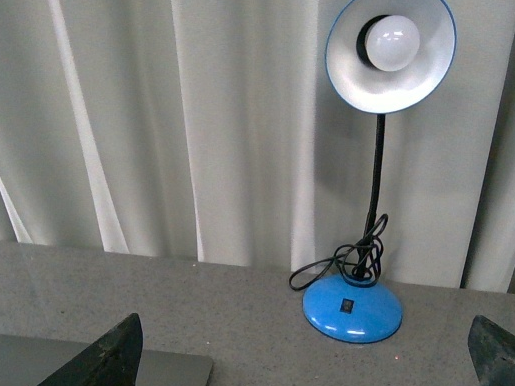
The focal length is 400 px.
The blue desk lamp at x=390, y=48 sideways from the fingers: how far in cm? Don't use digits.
eleven centimetres right

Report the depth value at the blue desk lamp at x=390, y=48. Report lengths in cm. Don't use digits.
thirty-six centimetres

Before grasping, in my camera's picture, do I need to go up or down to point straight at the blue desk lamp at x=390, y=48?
up

